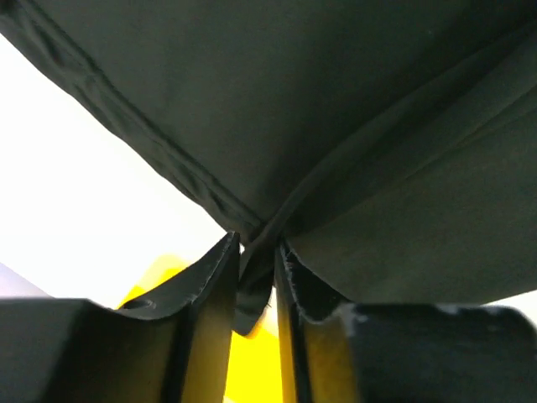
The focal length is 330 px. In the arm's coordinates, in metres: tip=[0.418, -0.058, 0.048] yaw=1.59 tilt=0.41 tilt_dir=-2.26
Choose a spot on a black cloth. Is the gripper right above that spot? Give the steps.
Black cloth: pixel (358, 130)
Going straight down, the gripper lands at: (268, 220)
Gap right in the image: about 0.035 m
Gap up in the image: about 0.050 m
Image right, in the arm's axes = (cos(yaw), sin(yaw)) = (cos(1.59), sin(1.59)) = (-0.019, 1.000)
Image up, in the arm's axes = (-sin(yaw), cos(yaw)) = (-1.000, -0.019)
Move = gap right * image right + gap up * image up = 0.035 * (-0.019, 1.000) + 0.050 * (-1.000, -0.019) = (-0.051, 0.034) m
New position = tip + move = (0.418, -0.058) + (-0.051, 0.034) = (0.367, -0.024) m
Length of the move = sqrt((-0.051)^2 + 0.034^2) = 0.061 m
Lined up (within 0.02 m)? 0.061 >= 0.02, so no
